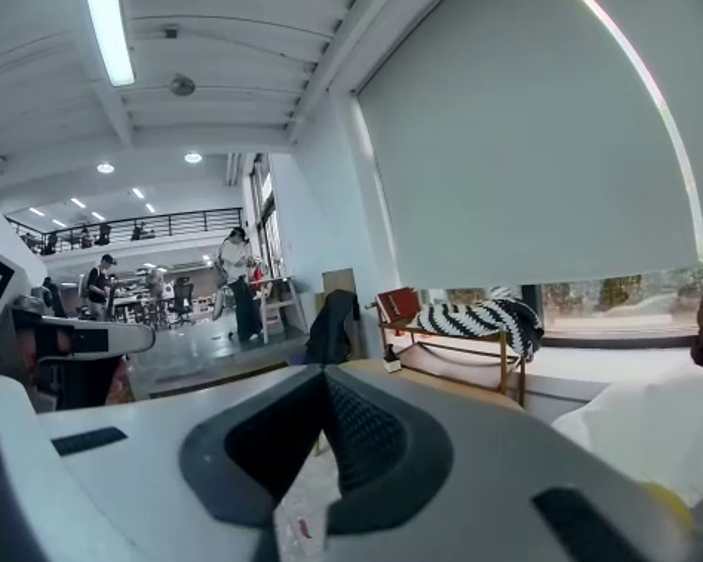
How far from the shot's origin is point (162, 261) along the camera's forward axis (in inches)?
141.31

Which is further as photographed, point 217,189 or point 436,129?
point 217,189

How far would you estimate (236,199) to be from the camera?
4440 millimetres

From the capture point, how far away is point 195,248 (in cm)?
395.2

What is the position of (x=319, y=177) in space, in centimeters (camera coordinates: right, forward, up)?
(-31.7, 216.2, 108.1)

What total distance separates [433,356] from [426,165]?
117.6cm

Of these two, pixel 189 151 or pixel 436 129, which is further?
pixel 189 151

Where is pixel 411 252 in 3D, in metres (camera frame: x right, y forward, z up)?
(0.445, 1.638, 0.203)

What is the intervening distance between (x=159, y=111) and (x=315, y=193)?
6.221ft

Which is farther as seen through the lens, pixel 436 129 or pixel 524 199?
pixel 436 129

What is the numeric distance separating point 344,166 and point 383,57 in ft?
3.215

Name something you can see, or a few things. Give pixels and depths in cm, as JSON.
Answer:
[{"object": "striped blanket", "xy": [464, 322], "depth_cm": 81.3}]

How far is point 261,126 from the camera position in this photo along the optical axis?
2246 millimetres

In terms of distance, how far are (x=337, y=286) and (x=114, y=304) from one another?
386.7 cm

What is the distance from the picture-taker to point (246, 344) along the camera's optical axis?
2550 millimetres

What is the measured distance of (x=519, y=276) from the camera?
3.394 feet

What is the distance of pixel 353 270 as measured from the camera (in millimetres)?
1973

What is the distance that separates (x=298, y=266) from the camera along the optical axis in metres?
3.149
